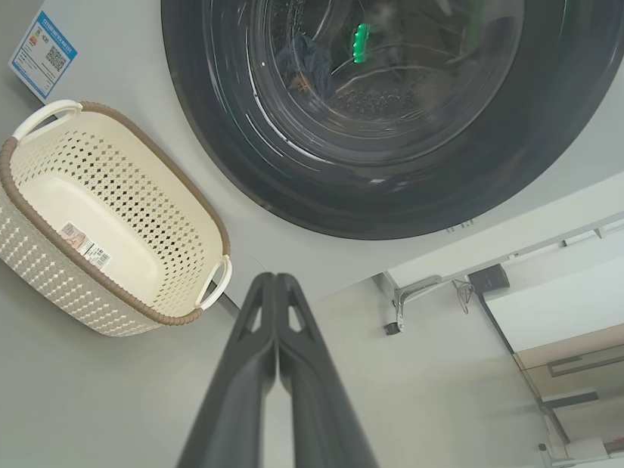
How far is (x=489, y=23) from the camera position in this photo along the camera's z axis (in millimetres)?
381

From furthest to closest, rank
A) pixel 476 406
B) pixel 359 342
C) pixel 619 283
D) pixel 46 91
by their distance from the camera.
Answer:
pixel 619 283 → pixel 476 406 → pixel 359 342 → pixel 46 91

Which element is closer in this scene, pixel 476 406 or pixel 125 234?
pixel 125 234

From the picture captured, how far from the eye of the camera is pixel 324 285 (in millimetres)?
594

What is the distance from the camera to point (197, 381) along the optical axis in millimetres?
560

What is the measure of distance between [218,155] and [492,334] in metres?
3.064

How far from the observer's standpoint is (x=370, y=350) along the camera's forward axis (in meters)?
1.129

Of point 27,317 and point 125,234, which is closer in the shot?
point 27,317

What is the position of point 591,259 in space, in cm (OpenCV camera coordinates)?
(189.2, 17.3, 270.5)

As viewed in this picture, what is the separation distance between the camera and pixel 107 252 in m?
0.500

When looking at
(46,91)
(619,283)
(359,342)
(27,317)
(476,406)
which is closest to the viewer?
(27,317)

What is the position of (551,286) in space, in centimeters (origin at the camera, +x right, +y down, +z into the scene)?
(168.3, 37.4, 281.6)

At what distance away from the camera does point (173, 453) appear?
473 mm

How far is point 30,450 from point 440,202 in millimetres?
515

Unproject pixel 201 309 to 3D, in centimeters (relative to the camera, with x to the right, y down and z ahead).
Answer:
(-13.1, 9.2, 43.5)

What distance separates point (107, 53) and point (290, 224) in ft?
1.090

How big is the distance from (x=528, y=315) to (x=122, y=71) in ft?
10.676

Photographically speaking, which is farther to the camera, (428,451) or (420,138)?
(428,451)

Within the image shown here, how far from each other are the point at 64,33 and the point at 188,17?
190 millimetres

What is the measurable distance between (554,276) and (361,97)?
9.637 ft

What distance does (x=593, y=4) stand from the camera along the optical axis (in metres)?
0.322

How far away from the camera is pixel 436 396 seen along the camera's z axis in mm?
1439

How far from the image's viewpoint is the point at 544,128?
38.3 cm
